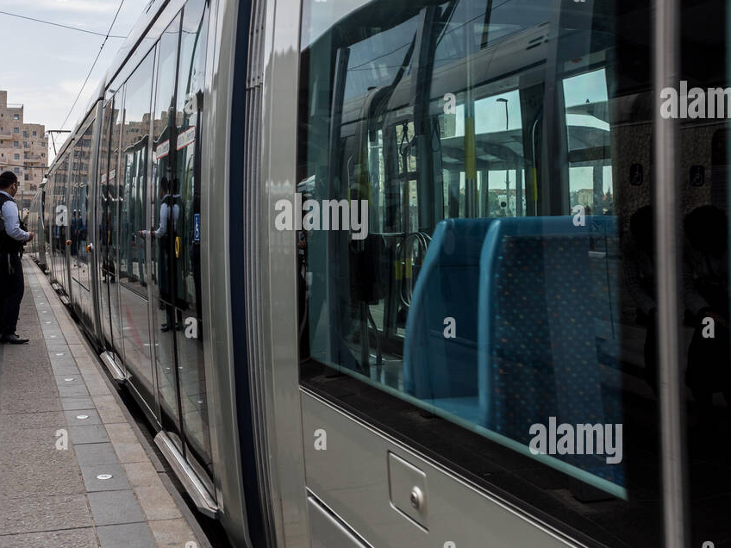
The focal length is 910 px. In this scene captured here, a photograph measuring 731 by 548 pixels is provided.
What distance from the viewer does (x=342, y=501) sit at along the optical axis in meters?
2.73

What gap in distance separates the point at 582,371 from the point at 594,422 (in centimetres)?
11

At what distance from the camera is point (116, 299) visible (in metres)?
8.66

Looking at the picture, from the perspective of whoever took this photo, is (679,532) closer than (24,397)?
Yes

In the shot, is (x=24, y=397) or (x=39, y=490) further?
(x=24, y=397)

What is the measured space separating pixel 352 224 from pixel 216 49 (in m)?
1.60

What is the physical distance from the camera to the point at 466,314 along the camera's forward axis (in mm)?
2145

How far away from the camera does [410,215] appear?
239cm

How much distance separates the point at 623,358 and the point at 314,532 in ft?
5.39

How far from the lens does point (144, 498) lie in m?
5.22

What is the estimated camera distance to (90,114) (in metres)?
11.3

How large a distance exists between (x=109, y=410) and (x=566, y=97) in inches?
257

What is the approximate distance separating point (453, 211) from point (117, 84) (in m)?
6.83

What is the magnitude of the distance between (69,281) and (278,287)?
575 inches

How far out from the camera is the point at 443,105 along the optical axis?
222cm

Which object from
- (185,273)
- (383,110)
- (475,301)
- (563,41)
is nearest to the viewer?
(563,41)

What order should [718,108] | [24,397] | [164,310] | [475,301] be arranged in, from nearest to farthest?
[718,108], [475,301], [164,310], [24,397]

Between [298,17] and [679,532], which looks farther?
[298,17]

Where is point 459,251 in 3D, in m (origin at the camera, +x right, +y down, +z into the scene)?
(0.22, -0.05, 2.16)

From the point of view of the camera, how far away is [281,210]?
3132mm

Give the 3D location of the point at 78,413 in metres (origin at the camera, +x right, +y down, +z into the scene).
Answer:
(-2.38, 1.16, 7.44)

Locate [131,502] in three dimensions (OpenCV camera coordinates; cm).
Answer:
(-133, 130, 512)

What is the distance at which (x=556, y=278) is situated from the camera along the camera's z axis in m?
1.83
